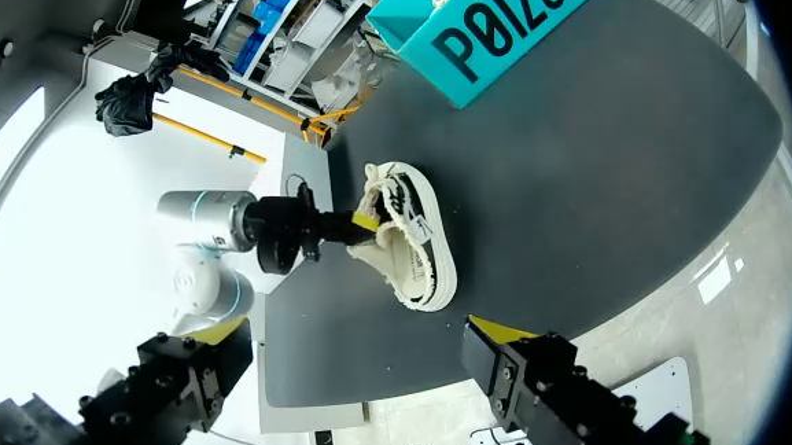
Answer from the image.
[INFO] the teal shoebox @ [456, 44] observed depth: 34.2 cm
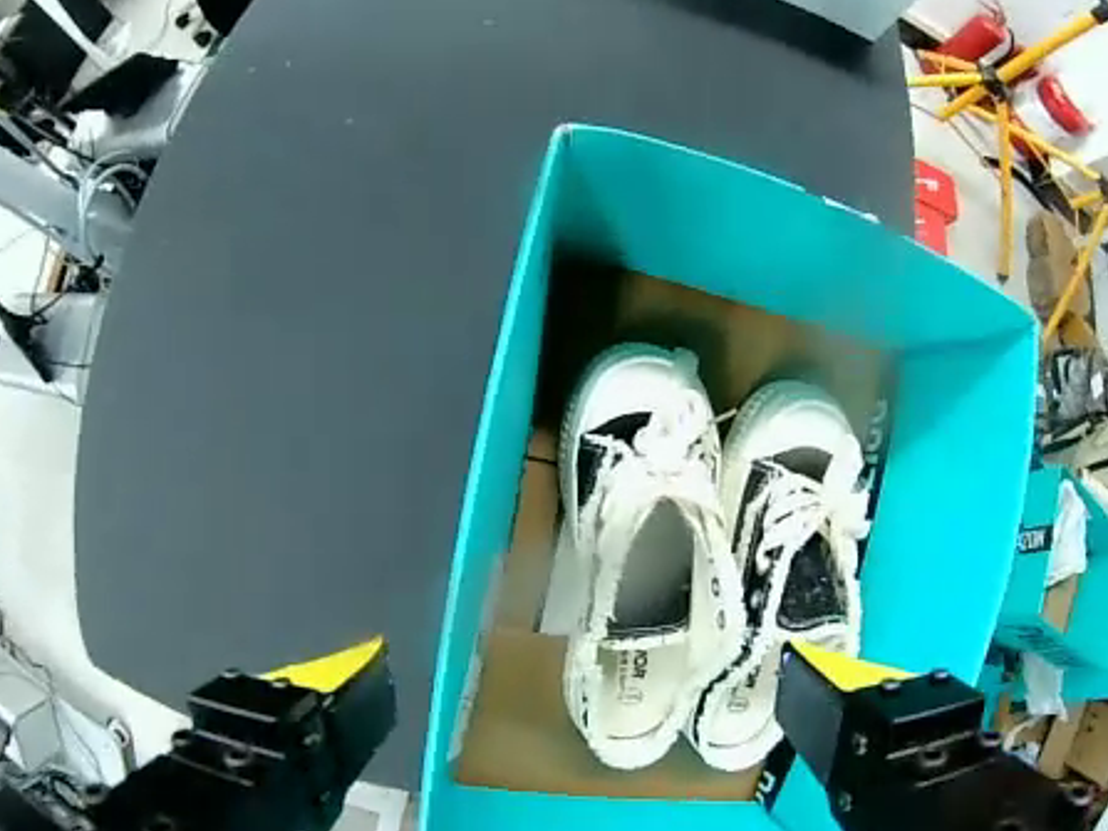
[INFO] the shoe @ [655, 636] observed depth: 27.0 cm
